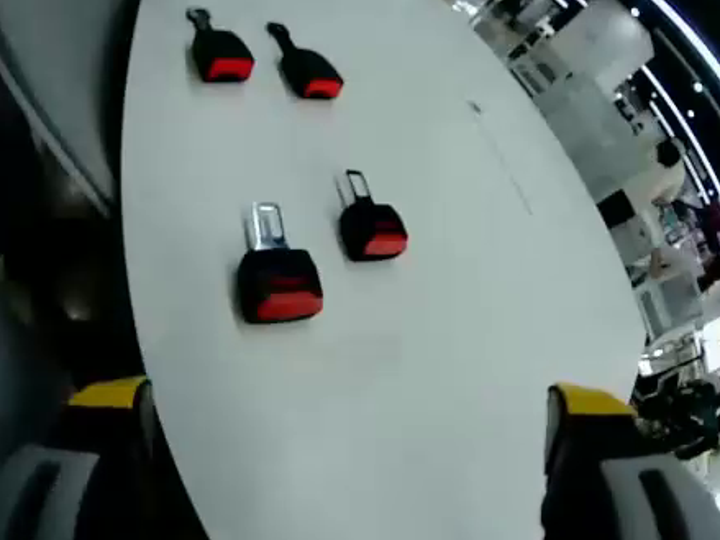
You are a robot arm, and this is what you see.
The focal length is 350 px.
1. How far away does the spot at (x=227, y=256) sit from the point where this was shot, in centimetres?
Roughly 24.0 cm.
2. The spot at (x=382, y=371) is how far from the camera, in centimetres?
It's 23.3 cm away.
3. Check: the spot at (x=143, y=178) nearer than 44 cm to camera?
Yes
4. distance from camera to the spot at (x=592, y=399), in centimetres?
That's 8.6 cm.
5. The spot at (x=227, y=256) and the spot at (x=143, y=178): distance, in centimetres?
About 11.2 cm, straight-line.
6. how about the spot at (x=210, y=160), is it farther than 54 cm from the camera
No
